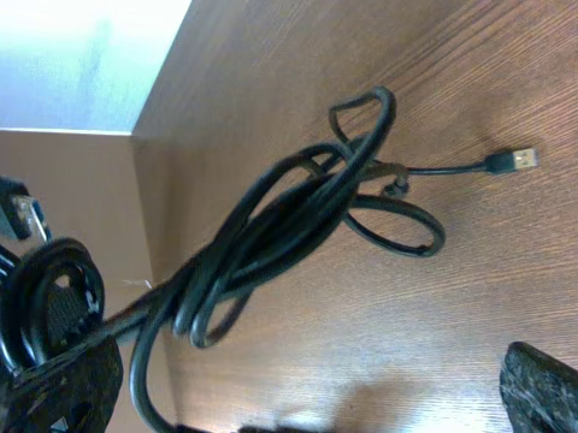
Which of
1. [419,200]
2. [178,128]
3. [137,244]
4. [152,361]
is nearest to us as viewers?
[419,200]

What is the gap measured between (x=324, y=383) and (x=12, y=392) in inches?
17.57

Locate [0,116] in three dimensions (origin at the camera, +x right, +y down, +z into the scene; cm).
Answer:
(-64.0, -22.4, 90.7)

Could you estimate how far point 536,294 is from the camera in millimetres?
264

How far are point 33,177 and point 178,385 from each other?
1.938ft

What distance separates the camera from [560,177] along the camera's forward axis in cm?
24.6

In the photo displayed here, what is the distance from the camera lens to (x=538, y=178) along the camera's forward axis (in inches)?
10.13

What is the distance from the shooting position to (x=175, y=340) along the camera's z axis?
35.74 inches

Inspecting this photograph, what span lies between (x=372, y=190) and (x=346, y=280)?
107 mm

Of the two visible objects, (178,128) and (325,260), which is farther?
(178,128)

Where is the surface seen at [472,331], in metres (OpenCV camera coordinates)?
(0.149, 0.093, 0.306)

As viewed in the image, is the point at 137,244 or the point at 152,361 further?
the point at 137,244

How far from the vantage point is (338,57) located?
41.2cm

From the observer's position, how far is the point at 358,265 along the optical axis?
1.341 feet

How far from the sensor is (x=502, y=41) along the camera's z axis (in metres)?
0.271

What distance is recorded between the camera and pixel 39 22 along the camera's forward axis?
699 millimetres

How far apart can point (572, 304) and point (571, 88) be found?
0.142 m
